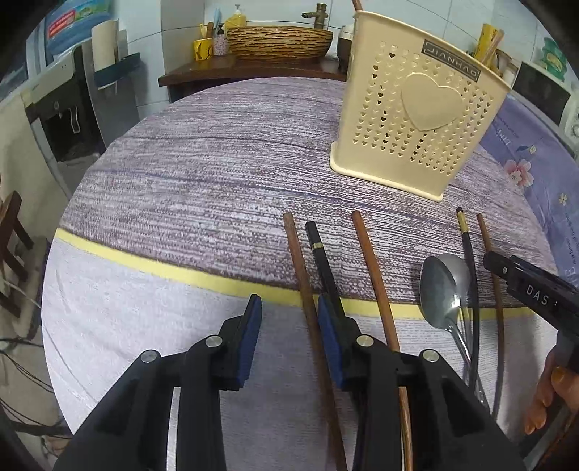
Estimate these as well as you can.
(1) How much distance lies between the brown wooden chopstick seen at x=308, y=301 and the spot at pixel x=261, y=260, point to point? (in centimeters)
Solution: 4.1 cm.
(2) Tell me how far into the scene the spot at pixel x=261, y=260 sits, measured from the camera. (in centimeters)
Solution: 14.5 cm.
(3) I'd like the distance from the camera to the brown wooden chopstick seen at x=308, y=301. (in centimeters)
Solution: 13.0 cm.
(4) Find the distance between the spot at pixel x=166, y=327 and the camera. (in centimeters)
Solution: 11.3 cm.
